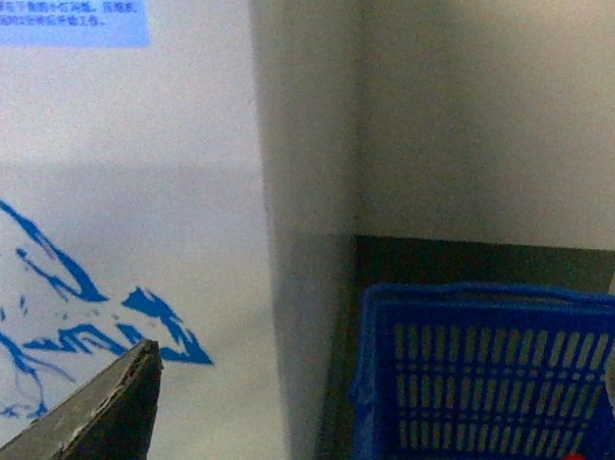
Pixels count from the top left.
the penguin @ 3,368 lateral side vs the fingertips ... left
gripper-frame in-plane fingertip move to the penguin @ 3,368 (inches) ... left 8.3, down 6.4
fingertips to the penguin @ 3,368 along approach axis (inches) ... 6.6
